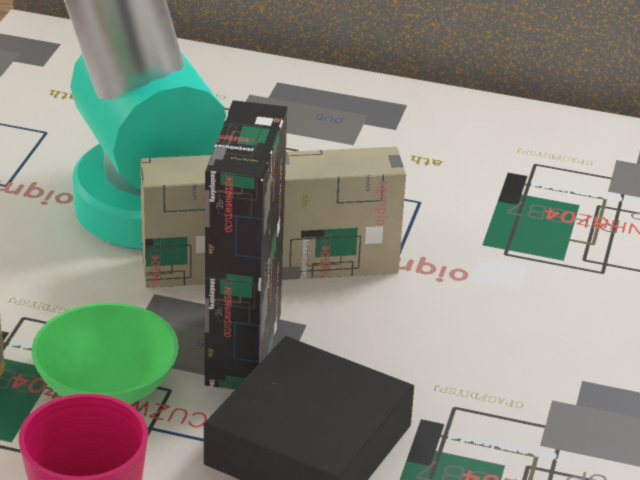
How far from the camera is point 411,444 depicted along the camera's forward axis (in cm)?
122.0

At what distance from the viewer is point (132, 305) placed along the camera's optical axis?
1.276 m

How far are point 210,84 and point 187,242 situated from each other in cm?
28.7

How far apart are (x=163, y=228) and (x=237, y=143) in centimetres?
15.6

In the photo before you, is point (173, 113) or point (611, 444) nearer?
point (611, 444)

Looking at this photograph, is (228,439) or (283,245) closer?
(228,439)

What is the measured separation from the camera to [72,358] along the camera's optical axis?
4.155ft

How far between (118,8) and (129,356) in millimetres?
241

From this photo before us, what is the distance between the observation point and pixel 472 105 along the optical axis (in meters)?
1.568

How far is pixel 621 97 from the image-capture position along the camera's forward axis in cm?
158.9

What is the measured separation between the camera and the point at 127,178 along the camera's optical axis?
1341 millimetres

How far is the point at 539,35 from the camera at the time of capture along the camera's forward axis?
5.172ft

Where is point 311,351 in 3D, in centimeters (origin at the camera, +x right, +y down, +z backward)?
(-0.6, 7.5, -123.6)

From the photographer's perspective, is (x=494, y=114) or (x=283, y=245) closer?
(x=283, y=245)

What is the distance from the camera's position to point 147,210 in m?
1.305

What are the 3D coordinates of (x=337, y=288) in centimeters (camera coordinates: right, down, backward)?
(1.3, 3.6, -135.4)

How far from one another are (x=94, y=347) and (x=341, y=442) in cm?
21.0
